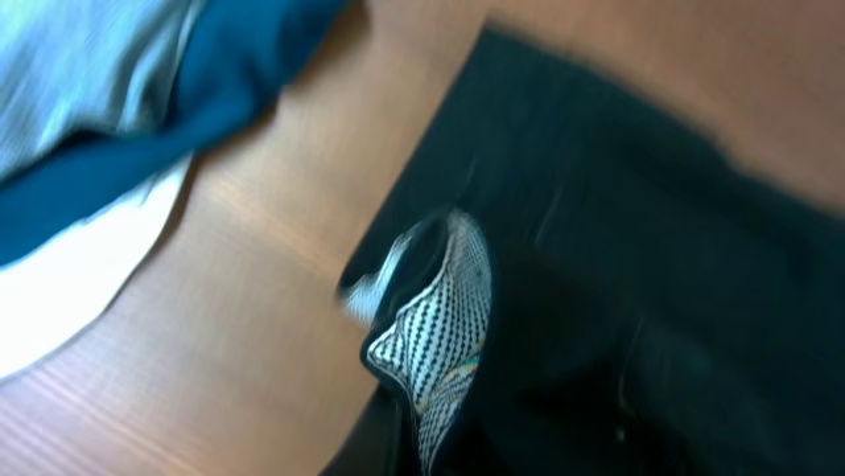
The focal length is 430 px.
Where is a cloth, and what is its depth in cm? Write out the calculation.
Location: (62, 282)
Edge pixels: (70, 226), (112, 298)
Span in the image = sqrt((112 - 70)^2 + (298 - 226)^2) = 83 px
True span: about 4.5 cm
Distance from the camera = focal length * true span / span in the image = 430 * 4.5 / 83 = 23.3 cm
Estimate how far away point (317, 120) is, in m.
0.252
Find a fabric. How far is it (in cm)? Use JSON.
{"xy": [89, 50], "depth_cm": 18.9}
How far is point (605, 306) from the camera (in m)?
0.248
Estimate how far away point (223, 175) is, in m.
0.246
